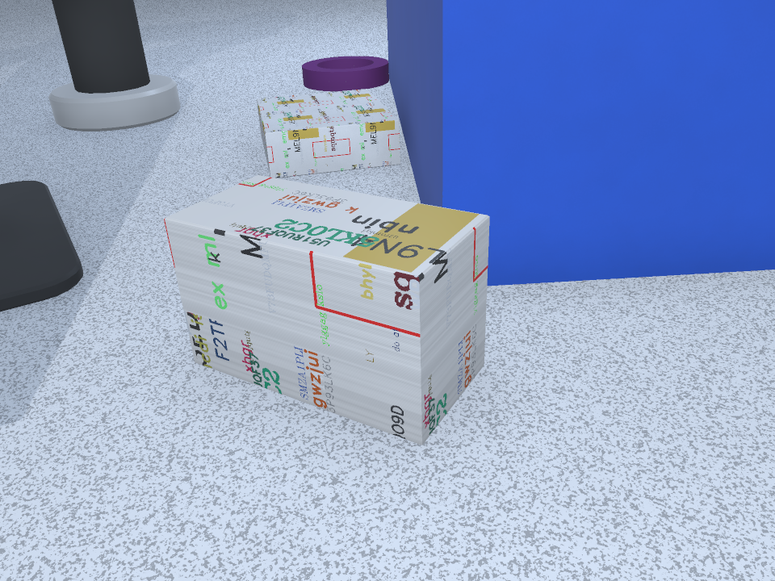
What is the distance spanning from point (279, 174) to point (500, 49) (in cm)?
28.0

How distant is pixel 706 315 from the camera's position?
1.119 feet

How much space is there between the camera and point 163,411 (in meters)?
0.29

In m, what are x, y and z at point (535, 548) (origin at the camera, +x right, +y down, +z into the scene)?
(0.049, 0.085, 0.219)

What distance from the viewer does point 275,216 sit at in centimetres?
28.0

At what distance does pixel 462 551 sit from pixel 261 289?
127 mm

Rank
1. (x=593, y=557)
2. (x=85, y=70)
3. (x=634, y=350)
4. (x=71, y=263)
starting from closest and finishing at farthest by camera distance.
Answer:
(x=593, y=557) → (x=634, y=350) → (x=71, y=263) → (x=85, y=70)

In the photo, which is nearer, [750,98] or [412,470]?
[412,470]

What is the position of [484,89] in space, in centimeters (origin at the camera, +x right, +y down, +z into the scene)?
(4.8, -9.8, 32.5)

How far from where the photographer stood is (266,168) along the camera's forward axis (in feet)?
1.91

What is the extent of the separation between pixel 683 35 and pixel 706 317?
0.14 meters

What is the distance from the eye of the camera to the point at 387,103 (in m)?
0.78

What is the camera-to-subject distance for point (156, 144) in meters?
0.66

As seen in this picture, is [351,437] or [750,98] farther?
[750,98]

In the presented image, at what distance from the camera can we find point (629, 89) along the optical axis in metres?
0.33

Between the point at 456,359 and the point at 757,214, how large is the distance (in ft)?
0.68

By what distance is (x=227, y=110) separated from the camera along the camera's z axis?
2.546 ft

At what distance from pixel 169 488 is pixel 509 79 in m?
0.24

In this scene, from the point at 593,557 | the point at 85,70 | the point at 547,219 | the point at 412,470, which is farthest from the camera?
the point at 85,70

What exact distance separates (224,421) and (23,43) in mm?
1388

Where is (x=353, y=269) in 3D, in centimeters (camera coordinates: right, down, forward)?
(-1.2, -0.7, 24.1)

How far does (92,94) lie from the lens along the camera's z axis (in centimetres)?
72.0

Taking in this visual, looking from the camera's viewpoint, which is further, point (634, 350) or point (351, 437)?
point (634, 350)
